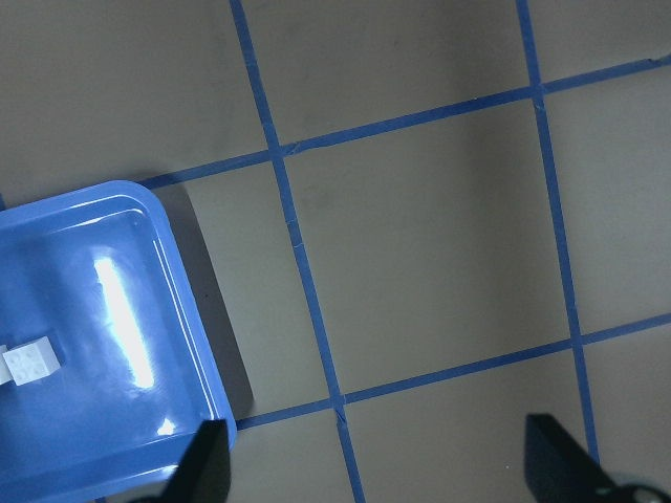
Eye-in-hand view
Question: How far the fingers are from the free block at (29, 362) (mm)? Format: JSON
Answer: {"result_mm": 387}

